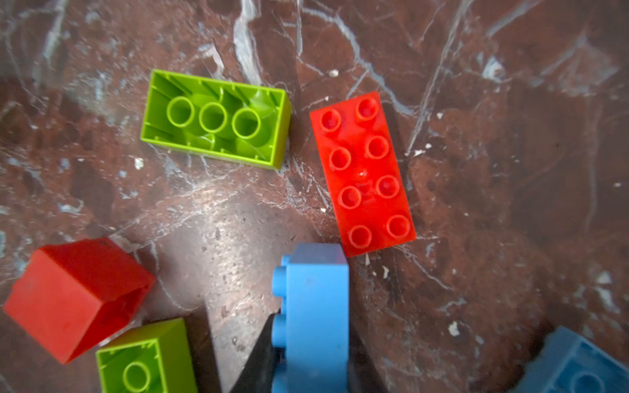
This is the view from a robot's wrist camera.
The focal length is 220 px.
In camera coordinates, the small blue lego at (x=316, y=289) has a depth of 67 mm.
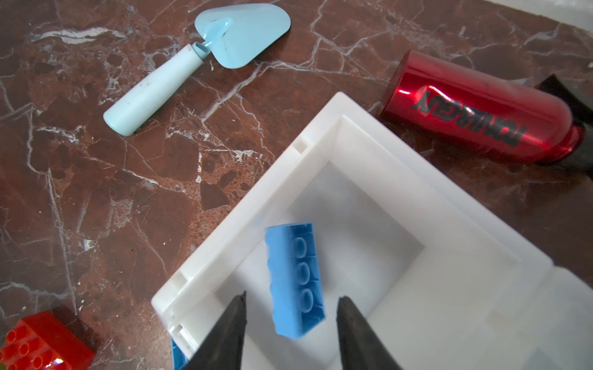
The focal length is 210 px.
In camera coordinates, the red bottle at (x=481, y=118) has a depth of 135 mm.
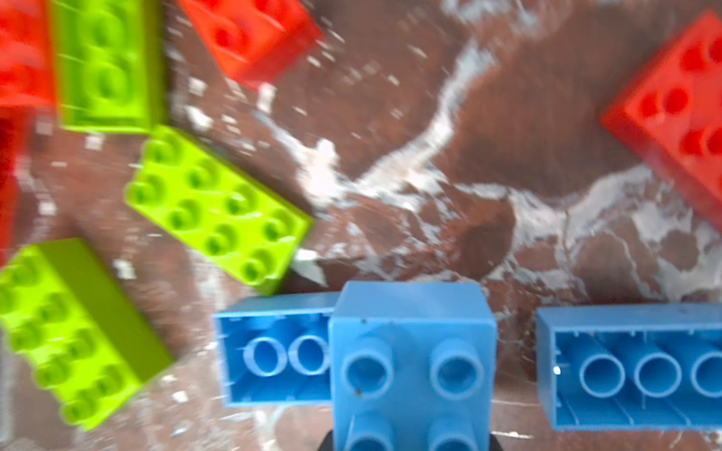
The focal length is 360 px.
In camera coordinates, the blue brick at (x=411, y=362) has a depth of 68 mm.
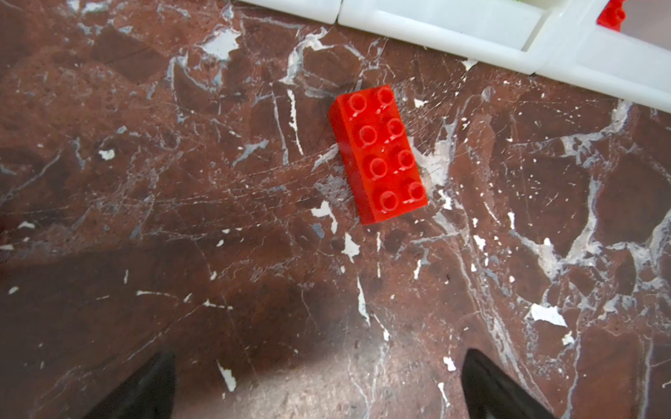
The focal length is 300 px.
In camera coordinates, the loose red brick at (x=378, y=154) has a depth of 154 mm.
